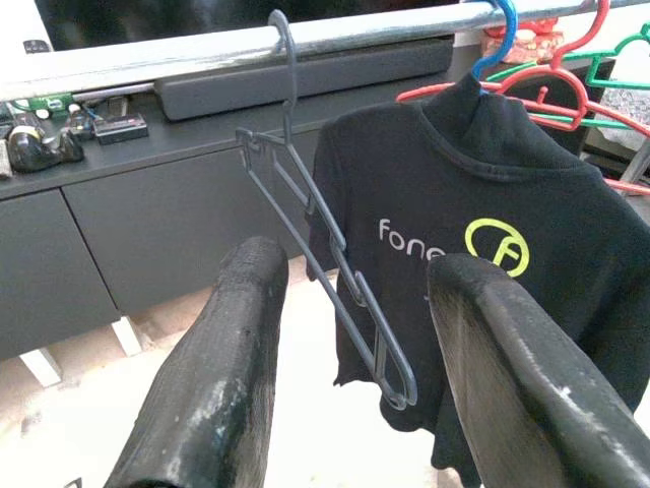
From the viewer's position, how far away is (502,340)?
0.065 metres

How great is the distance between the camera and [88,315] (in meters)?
0.861

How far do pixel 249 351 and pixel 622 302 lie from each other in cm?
39.2

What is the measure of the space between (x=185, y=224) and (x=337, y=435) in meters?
0.563

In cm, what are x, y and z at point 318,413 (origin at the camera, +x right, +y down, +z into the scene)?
(-2.7, 39.6, 94.9)

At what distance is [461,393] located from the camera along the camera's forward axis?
0.275 ft

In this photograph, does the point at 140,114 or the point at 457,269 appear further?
the point at 140,114

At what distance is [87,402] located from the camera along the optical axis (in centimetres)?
98.0

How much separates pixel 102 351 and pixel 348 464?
0.705 meters

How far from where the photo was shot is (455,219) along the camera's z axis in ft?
1.338

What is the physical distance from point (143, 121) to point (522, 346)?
918 millimetres

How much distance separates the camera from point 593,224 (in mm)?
345

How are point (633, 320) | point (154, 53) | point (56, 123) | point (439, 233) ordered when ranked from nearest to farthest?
point (154, 53) → point (633, 320) → point (439, 233) → point (56, 123)

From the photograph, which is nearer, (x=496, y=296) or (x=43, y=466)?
(x=496, y=296)

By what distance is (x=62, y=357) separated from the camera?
1.076 metres

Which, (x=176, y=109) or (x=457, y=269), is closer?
(x=457, y=269)

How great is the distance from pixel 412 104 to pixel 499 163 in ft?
0.318

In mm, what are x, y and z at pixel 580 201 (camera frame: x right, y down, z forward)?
(209, -32, 345)

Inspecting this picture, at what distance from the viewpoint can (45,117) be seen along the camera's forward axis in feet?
3.058

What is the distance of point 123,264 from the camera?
0.841 meters

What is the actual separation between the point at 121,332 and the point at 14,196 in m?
0.450

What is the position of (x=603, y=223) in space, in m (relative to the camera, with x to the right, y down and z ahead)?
(0.225, -0.014, 0.340)

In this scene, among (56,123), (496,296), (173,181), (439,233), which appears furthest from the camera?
(56,123)
